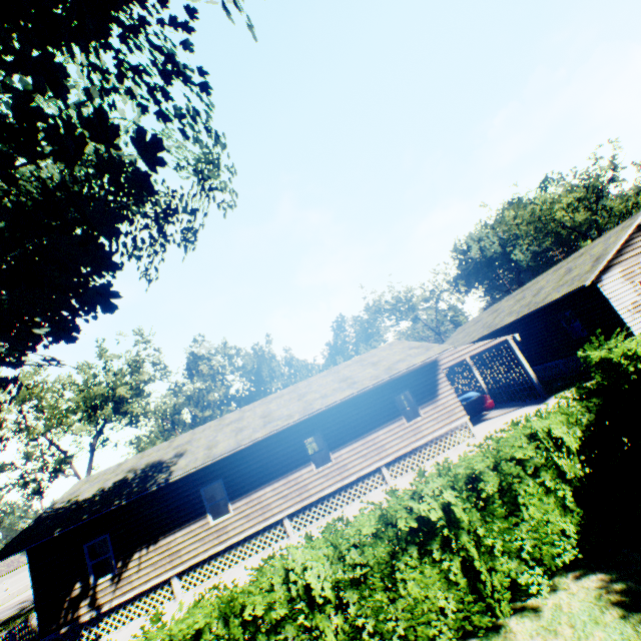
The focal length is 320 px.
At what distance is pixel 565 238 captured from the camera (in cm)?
7869

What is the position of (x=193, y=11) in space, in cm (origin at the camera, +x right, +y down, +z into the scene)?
(-175, -426, 442)

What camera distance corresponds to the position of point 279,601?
4.86 metres

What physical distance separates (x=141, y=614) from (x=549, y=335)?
84.3 ft

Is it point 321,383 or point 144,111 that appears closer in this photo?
point 144,111

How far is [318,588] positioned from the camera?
15.9 feet

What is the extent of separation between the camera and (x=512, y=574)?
516 cm

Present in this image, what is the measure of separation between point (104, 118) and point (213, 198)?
6186 mm

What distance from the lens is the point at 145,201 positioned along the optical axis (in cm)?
1198

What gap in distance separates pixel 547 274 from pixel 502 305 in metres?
4.63

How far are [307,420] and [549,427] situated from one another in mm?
11069

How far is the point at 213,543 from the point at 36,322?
440 inches

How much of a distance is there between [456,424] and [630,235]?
14246mm

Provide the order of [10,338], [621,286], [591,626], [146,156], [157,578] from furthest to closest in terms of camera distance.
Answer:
[621,286]
[157,578]
[10,338]
[146,156]
[591,626]

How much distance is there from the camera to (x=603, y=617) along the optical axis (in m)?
4.48

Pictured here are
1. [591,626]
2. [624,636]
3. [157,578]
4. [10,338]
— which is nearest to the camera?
[624,636]

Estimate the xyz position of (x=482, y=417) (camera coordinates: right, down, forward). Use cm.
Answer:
(1008, 602, 1997)

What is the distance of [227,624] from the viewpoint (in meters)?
4.83

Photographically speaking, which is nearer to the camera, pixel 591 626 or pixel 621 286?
pixel 591 626

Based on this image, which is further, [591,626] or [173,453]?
[173,453]

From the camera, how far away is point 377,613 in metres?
4.90

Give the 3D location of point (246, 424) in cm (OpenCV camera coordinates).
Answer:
(-384, 541, 1673)

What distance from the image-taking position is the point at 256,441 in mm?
14203
